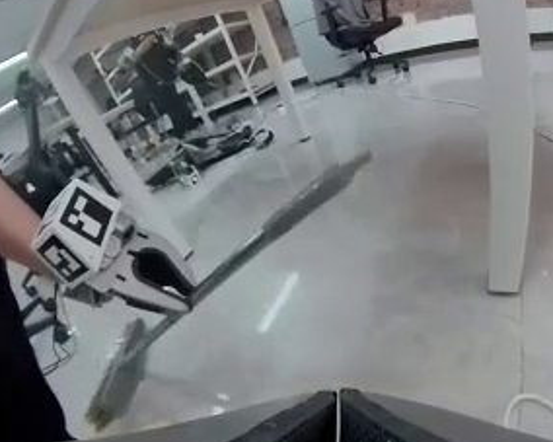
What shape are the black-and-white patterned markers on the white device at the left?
The markers are square.
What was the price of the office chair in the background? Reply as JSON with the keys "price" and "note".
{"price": null, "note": "The price of the chair can't be told from the photo."}
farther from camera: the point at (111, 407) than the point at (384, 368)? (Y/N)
Y.
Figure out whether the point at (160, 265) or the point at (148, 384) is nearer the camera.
The point at (160, 265).
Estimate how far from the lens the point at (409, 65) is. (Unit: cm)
Around 230.5 cm.
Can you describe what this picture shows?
A hand-held gripper with black-and-white square markers is by a long, thin grey object above a shiny pale floor, with white table legs, an office chair and shelving around the room.
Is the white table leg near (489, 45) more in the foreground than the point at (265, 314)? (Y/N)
Y.
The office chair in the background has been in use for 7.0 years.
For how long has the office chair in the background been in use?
7.0 years
